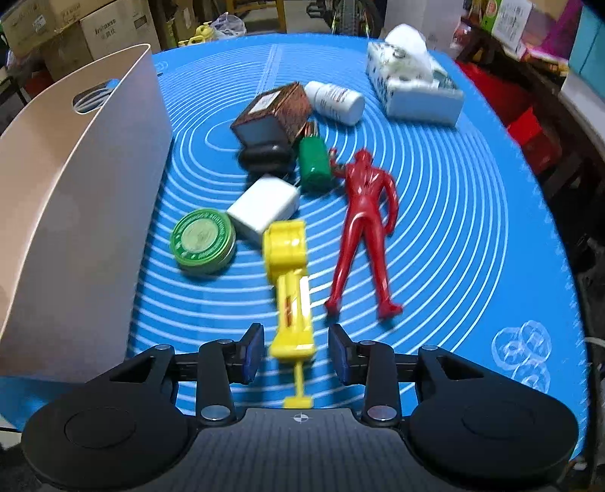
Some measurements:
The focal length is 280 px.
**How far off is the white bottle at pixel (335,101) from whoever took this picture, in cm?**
about 24.1 centimetres

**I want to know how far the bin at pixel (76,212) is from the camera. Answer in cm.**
about 10.9 centimetres

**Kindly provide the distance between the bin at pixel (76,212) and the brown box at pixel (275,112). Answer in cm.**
about 16.2 centimetres

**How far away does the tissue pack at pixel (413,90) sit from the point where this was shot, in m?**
about 0.239 metres

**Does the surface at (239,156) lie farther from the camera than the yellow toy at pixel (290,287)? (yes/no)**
yes

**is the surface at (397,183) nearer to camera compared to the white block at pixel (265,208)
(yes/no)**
no

